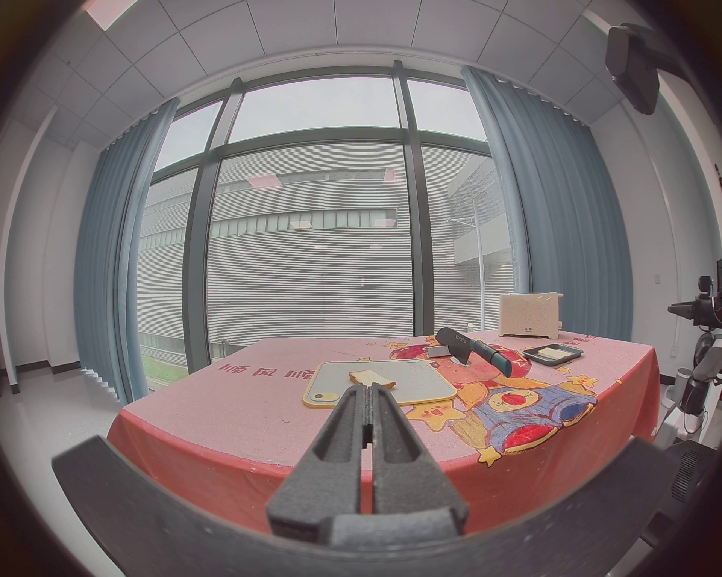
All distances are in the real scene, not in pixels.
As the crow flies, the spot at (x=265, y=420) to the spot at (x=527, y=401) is 15.5 inches.
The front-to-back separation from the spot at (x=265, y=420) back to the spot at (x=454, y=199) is 34.1 inches.
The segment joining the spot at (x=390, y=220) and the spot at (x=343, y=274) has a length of 16.1 inches.
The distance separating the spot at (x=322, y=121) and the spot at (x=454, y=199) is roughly 40.4 inches.
